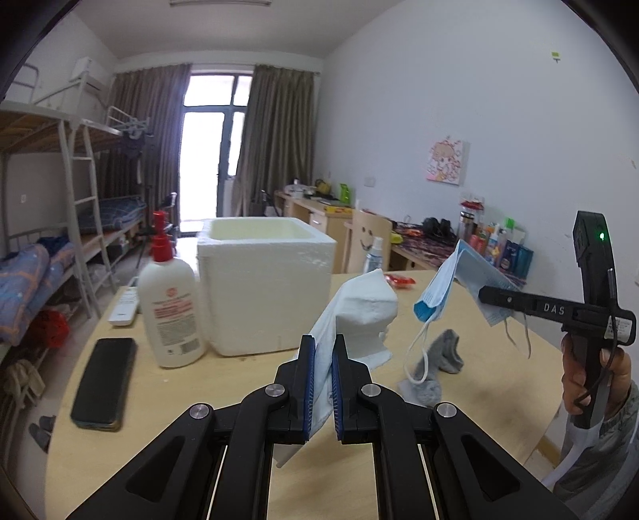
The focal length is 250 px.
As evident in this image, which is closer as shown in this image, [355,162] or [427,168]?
[427,168]

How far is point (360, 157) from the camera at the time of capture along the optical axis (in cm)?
227.1

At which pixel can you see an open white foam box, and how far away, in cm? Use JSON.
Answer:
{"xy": [263, 280], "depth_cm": 28.9}

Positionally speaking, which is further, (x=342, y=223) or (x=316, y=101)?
(x=316, y=101)

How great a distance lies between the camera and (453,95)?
1.111 metres

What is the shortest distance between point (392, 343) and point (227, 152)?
372.7cm

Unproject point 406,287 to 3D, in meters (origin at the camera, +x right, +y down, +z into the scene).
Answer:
(0.228, 0.024, 0.625)

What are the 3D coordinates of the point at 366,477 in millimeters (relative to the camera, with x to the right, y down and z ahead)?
(44, 190, 177)

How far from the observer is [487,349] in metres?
0.385

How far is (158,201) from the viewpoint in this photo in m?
2.830

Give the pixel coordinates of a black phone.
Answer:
[105, 377]

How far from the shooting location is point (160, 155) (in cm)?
257.3

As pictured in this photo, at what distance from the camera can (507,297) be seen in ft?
0.646

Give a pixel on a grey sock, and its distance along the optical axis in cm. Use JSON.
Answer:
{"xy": [435, 364], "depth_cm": 32.2}

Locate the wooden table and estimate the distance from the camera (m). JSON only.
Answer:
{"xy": [491, 383], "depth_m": 0.300}

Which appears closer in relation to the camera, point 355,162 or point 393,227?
point 393,227

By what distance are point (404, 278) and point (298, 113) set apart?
357.3cm

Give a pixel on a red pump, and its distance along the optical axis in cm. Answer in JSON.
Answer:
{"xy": [161, 250], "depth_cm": 22.4}

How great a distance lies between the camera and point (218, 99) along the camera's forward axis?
273.4 centimetres

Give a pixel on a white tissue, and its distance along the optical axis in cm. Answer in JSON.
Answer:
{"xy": [361, 312], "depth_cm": 12.6}

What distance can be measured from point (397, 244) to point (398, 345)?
30.24 inches

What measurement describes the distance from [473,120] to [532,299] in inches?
59.82

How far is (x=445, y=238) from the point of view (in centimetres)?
124.6
